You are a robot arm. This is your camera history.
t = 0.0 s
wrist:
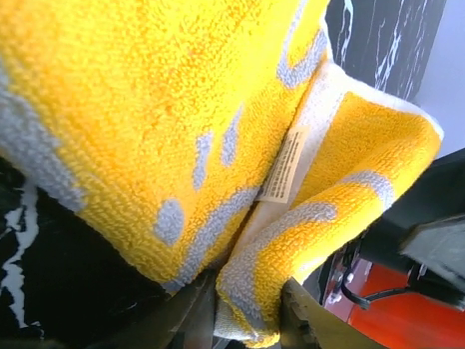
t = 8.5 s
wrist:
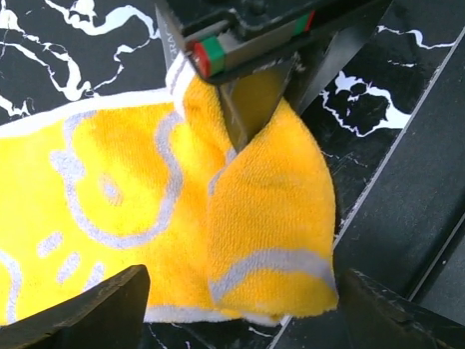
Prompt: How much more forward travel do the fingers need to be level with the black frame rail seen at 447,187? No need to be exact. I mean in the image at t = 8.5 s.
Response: Approx. 0.04 m.

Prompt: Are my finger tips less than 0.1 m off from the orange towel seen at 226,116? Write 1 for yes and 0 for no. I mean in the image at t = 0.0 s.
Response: 1

